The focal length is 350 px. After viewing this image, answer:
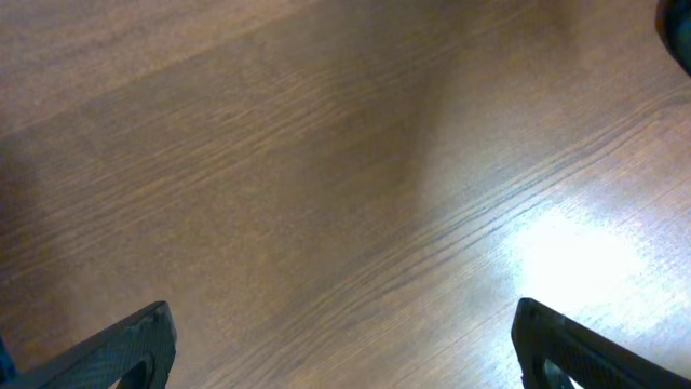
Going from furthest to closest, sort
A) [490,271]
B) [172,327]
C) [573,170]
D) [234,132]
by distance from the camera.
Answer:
[573,170] → [490,271] → [234,132] → [172,327]

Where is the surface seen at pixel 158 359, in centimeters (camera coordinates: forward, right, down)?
(8.7, -4.7, 4.1)

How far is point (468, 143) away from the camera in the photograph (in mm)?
343

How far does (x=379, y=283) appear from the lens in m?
0.312

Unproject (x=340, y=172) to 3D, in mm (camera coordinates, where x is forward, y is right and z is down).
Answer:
(315, -5, -20)

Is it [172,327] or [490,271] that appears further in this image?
[490,271]

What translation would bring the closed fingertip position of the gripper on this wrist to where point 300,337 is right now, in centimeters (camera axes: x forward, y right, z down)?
(20.0, -3.8, 8.6)

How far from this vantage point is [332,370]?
0.975 feet

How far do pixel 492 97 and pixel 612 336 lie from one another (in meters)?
0.274

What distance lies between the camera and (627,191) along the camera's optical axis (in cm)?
37.6

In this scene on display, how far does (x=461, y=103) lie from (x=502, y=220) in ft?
0.402

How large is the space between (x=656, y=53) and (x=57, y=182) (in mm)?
618

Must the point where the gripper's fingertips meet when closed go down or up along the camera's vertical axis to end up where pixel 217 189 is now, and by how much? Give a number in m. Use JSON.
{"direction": "up", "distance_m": 0.038}

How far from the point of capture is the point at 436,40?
347mm

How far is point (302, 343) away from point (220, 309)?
2.89 inches

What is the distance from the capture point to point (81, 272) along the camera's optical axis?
0.267m

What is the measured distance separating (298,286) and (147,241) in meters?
0.127

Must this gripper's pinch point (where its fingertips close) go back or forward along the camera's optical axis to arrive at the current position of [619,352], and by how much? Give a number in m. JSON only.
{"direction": "back", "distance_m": 0.031}

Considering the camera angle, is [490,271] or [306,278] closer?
[306,278]

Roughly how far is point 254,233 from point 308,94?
0.132m

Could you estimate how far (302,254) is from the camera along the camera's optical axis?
302mm

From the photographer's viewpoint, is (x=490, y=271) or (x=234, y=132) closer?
(x=234, y=132)

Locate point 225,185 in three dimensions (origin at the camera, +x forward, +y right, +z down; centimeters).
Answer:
(29.5, -10.2, -0.8)

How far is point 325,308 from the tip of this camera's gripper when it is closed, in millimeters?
216

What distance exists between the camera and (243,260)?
0.958 feet

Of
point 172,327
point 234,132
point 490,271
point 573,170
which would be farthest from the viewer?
point 573,170

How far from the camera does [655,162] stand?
38.7 centimetres
